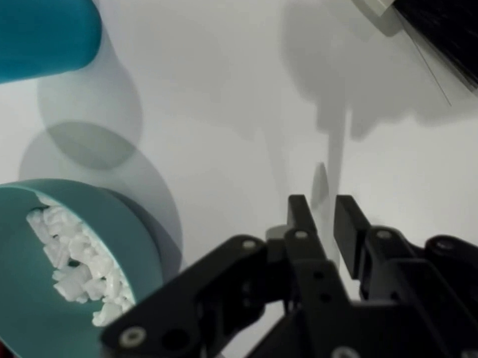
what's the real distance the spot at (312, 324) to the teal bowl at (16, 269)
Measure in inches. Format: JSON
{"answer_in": 13.0}

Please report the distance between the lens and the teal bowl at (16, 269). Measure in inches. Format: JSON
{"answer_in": 12.8}

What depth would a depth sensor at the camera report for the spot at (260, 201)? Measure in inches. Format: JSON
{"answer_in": 10.6}

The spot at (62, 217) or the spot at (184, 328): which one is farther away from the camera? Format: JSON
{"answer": "spot at (62, 217)"}

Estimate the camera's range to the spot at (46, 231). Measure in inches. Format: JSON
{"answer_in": 12.8}

